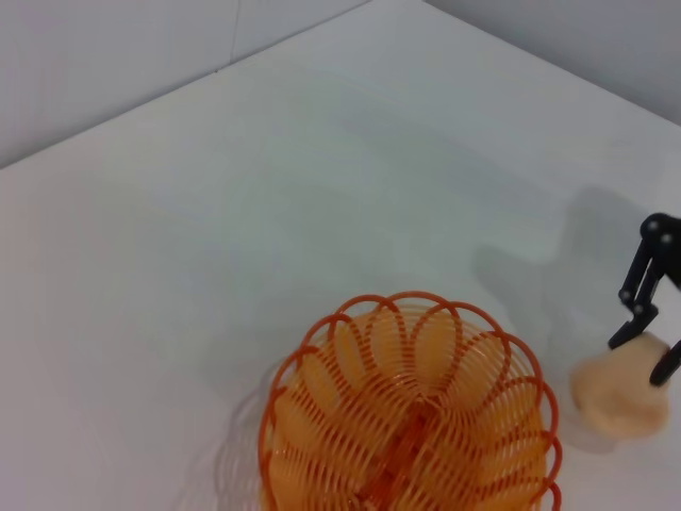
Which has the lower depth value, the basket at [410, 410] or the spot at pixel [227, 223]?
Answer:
The basket at [410, 410]
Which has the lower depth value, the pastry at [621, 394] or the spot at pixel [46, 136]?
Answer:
The pastry at [621, 394]
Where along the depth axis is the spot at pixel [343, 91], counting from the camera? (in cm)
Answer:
60.5 centimetres
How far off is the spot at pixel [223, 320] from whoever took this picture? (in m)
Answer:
0.376 metres
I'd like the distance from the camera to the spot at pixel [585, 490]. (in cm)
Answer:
35.9 centimetres
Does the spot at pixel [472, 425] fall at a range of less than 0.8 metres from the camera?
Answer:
Yes
